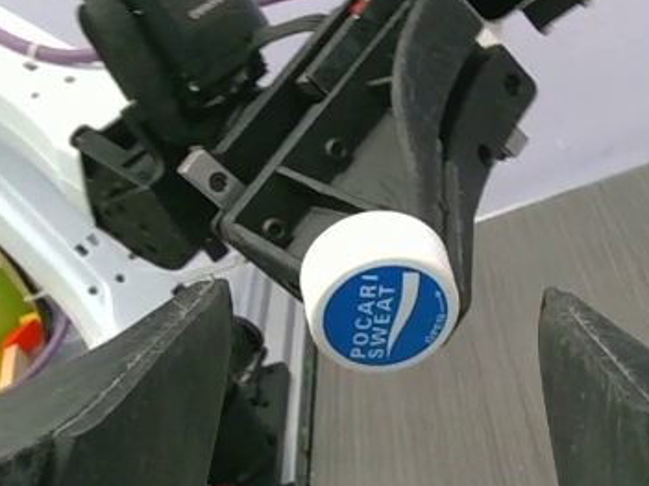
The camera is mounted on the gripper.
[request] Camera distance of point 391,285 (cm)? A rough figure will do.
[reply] 15 centimeters
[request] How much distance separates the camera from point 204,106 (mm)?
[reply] 313 millimeters
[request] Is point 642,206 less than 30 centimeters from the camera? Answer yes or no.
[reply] no
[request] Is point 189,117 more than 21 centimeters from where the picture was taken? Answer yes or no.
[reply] yes
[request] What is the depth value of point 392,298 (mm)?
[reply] 151 millimeters
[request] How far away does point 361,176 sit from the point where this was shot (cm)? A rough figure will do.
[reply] 22 centimeters
